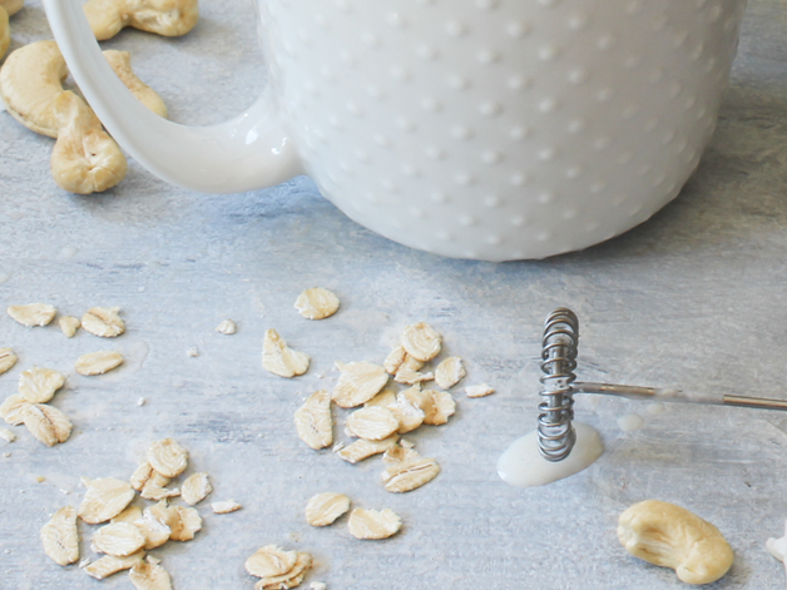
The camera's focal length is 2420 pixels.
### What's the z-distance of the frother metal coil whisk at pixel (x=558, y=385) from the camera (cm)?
About 38.6 cm

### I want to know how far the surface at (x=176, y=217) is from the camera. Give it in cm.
About 43.6 cm

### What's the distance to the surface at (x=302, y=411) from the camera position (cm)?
About 39.7 cm

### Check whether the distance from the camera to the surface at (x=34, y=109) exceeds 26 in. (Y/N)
N

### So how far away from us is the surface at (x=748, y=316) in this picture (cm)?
About 41.3 cm

